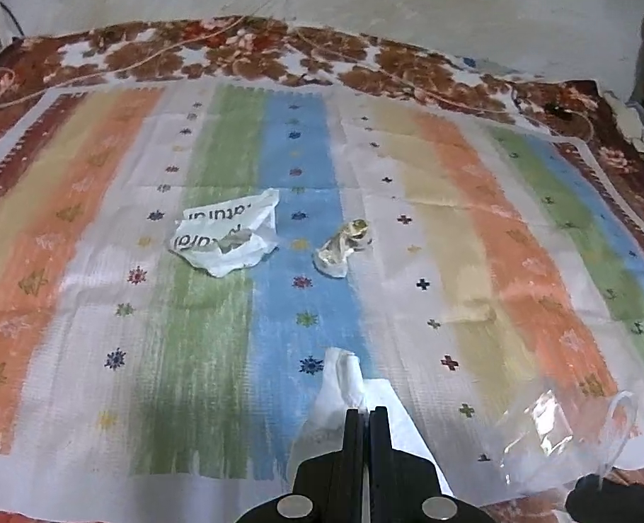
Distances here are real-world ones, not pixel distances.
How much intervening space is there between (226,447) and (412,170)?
0.548 m

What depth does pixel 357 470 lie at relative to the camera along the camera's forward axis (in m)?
0.089

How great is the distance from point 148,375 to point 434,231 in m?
0.414

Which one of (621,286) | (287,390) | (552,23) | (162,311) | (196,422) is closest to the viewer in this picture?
(196,422)

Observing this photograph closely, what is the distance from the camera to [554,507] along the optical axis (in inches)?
12.11

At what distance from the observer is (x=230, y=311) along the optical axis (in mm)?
434

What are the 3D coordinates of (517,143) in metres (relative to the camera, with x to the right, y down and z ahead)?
(0.454, -0.293, 0.934)

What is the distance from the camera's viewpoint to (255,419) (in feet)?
1.146

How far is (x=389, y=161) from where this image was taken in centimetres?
72.2

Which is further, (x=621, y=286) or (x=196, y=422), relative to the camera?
(x=621, y=286)

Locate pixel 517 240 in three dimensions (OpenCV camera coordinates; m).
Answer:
(0.297, -0.038, 0.619)

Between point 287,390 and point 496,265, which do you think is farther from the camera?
point 496,265

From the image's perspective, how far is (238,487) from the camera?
29.9 cm

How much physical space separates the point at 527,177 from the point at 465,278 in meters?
0.410

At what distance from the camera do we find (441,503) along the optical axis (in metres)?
0.071

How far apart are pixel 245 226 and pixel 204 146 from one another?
0.315 meters

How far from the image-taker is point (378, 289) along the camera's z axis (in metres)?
0.493

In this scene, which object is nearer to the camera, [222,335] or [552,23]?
[222,335]

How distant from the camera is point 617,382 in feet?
1.417

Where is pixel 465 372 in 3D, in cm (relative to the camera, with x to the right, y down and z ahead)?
(14.6, 11.2, 41.6)

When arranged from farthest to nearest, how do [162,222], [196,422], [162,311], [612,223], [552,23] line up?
[552,23] → [612,223] → [162,222] → [162,311] → [196,422]

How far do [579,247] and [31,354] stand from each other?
787mm

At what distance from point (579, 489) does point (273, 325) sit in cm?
33.3
